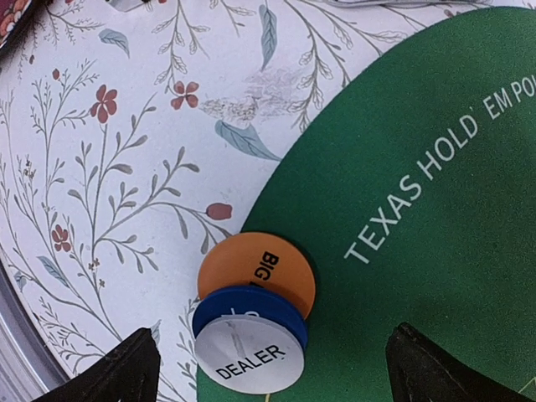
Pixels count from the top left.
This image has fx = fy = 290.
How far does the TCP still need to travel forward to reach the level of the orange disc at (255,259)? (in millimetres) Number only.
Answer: 28
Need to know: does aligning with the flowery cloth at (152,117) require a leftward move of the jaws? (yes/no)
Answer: Yes
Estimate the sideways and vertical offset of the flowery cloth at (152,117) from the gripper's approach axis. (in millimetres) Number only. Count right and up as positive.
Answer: [-55, 70]
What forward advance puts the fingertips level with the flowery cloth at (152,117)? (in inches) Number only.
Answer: 2.4
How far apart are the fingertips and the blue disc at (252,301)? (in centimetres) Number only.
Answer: 1.9
